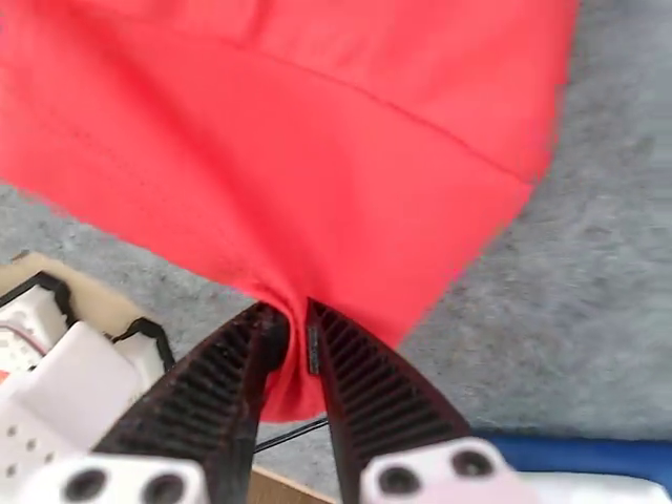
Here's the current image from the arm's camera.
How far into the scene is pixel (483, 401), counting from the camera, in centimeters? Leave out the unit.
23.5
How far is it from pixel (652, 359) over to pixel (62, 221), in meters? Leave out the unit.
0.269
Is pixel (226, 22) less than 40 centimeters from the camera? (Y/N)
Y
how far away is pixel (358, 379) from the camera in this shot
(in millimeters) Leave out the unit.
101
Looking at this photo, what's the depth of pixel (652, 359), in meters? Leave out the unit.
0.206
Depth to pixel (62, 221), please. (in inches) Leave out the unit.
8.6
